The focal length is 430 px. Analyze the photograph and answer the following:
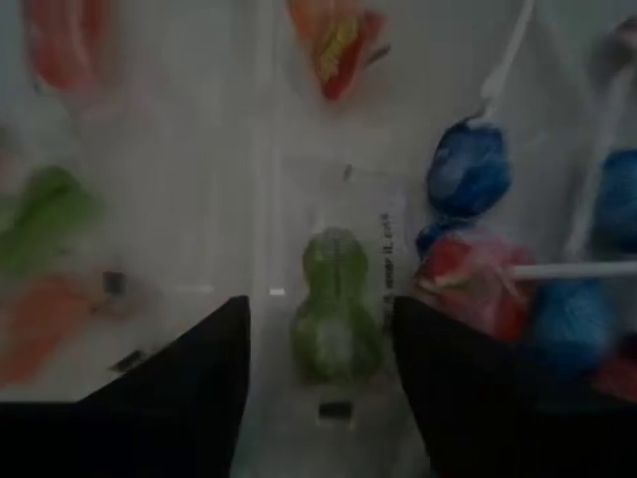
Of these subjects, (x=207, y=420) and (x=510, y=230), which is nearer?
(x=207, y=420)

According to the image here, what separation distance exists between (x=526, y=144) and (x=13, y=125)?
0.170m

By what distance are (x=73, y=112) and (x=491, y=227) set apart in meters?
0.141

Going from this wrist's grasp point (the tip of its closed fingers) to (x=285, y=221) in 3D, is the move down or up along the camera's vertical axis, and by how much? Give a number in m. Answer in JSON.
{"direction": "up", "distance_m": 0.025}

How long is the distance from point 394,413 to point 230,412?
5.1cm

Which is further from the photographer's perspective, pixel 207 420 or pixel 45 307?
pixel 45 307

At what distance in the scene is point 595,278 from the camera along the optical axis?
104 mm

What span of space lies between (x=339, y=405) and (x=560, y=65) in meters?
0.114

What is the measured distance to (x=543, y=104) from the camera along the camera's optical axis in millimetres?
127

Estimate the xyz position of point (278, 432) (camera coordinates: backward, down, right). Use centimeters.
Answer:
(-11.8, 5.3, -1.1)

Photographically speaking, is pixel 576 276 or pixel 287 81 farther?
pixel 287 81

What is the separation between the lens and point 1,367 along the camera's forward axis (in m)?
0.129

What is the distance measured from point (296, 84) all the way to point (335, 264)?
0.060 m

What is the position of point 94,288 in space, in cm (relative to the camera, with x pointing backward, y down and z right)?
(-13.2, 1.6, -7.1)

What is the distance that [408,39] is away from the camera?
0.446 ft

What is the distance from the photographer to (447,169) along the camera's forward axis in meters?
0.115

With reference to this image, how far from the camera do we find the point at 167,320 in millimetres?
128

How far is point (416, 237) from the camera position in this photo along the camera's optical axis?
0.403 ft

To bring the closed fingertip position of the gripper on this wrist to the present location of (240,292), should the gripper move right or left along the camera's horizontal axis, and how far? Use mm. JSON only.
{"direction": "left", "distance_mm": 25}

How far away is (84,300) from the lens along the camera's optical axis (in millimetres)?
132

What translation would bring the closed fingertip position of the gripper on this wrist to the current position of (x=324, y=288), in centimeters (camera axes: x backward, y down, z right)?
(-1.0, -0.6, -0.1)

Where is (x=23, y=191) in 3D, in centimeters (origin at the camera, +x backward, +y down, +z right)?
(-14.1, -1.6, -10.2)

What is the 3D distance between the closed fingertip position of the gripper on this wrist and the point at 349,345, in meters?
0.012

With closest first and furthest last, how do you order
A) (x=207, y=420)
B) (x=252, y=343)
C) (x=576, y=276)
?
(x=207, y=420)
(x=576, y=276)
(x=252, y=343)

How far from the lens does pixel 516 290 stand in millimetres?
100

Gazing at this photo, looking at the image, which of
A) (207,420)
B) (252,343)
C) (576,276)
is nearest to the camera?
(207,420)

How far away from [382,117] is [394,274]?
4.7cm
